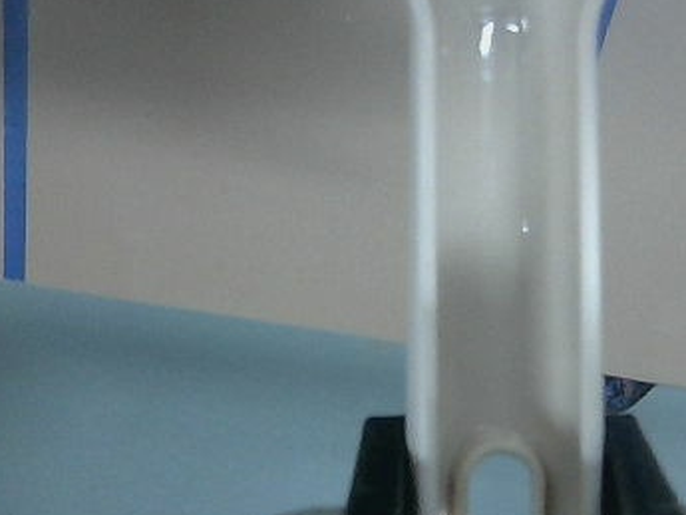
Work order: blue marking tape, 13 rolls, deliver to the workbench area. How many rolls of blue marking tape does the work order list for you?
13 rolls
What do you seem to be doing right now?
Holding an off-white object
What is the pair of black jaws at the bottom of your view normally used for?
They are used to grip and hold objects.
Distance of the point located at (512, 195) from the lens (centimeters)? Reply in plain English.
The camera sees the point located at (512, 195) at a depth of 15.8 centimeters.
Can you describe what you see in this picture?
A glossy off-white piece with raised edges and a rounded opening at its lower end sits between two dark fingers, above a beige surface with blue strips and a light blue area.
